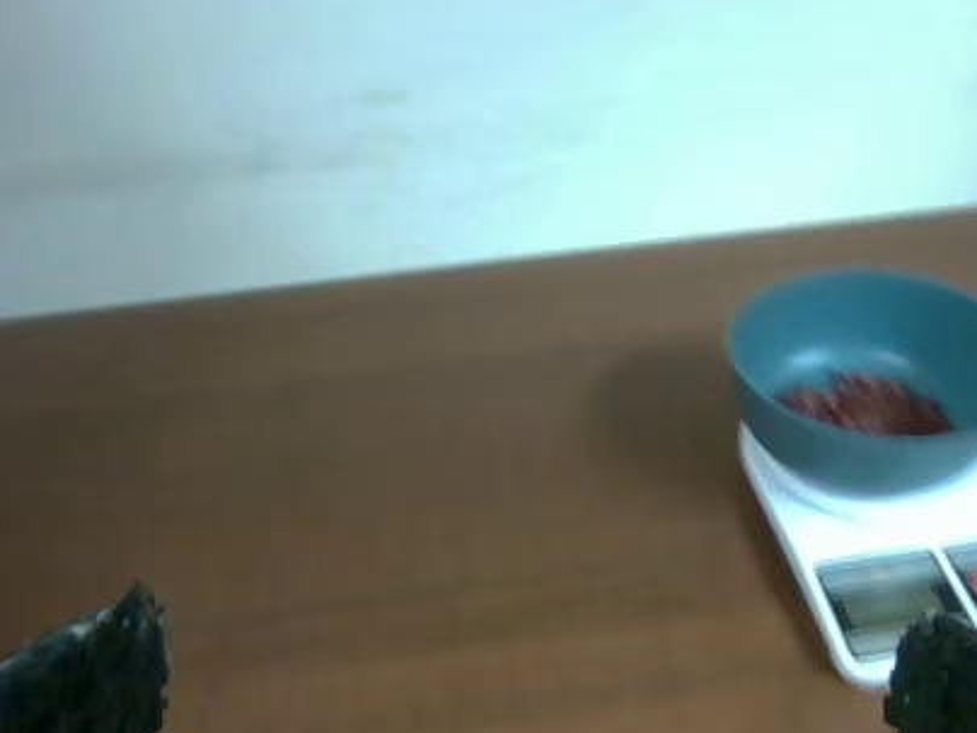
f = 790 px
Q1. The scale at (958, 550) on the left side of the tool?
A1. nope

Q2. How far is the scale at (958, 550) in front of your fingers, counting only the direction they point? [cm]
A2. 27.5

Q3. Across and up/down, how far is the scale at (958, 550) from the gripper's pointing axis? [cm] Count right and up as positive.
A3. 23.0, -20.6

